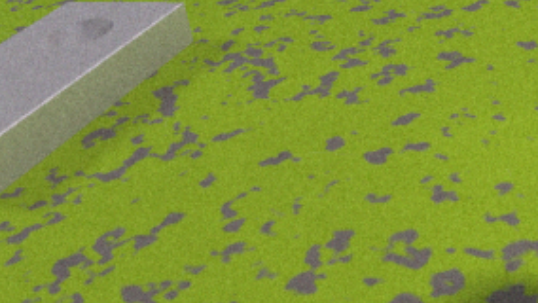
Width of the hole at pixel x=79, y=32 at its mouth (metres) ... 0.022
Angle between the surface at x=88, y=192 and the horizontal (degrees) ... 0
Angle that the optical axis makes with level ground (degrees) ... 28
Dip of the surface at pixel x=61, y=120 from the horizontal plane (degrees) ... 90
